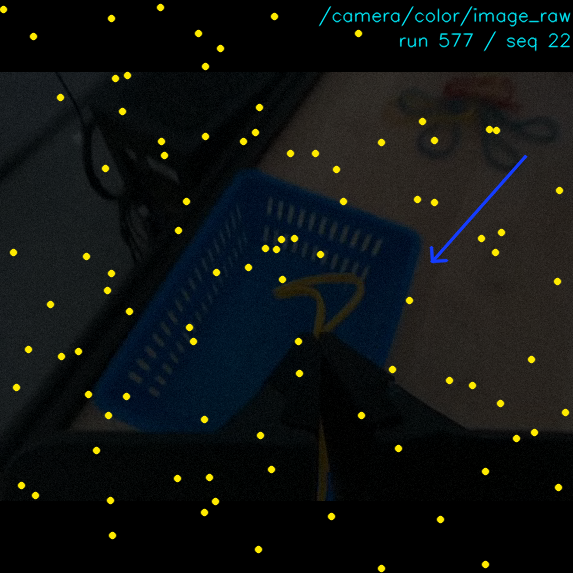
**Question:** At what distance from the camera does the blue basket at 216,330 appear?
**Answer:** 23.4 centimeters

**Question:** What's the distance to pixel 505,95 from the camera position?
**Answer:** 36.2 centimeters

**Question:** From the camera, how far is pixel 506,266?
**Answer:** 27.5 centimeters

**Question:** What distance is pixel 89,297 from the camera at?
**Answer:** 113.8 centimeters

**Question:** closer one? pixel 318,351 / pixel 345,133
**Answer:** pixel 318,351

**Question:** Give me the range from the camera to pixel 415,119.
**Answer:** 34.1 centimeters

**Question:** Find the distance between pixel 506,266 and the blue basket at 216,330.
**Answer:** 20.7 centimeters

